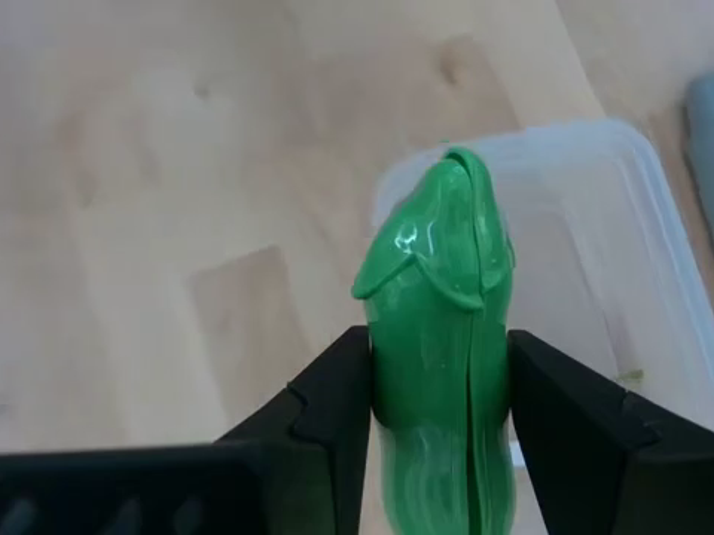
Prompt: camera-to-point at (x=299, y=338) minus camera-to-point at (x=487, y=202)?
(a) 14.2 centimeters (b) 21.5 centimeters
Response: (a) 14.2 centimeters

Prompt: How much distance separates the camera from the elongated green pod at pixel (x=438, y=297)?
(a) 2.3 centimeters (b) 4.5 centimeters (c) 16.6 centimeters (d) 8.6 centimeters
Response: (d) 8.6 centimeters

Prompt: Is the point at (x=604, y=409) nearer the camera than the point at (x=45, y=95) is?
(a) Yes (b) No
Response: (a) Yes

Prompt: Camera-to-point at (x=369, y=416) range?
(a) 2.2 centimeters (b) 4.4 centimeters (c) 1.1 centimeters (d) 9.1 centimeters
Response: (d) 9.1 centimeters

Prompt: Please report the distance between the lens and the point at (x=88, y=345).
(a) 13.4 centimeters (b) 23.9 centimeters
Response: (b) 23.9 centimeters

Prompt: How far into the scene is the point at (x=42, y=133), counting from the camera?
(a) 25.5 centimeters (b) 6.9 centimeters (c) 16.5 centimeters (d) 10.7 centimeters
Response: (a) 25.5 centimeters

